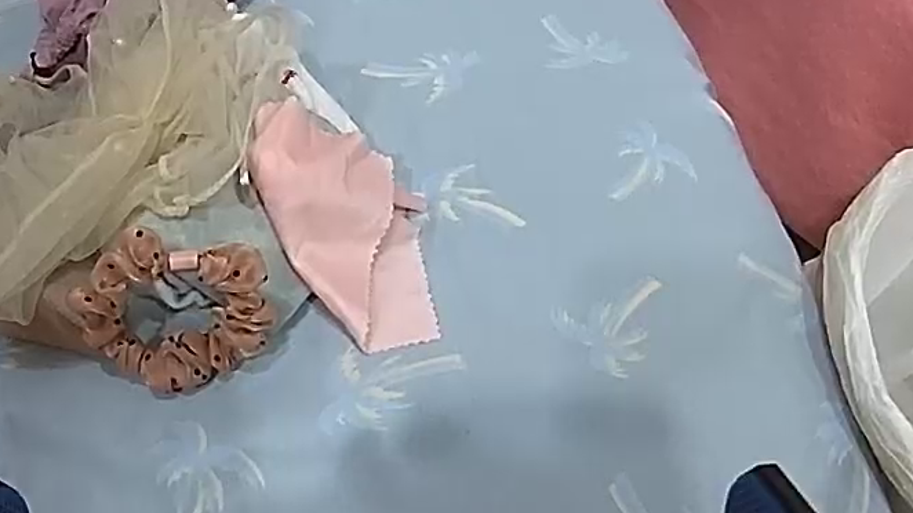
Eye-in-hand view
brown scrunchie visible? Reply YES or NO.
YES
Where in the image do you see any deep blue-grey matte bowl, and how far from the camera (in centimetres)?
no deep blue-grey matte bowl visible
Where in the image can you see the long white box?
long white box not found
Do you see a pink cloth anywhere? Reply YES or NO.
YES
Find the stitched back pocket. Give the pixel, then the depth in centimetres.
not found
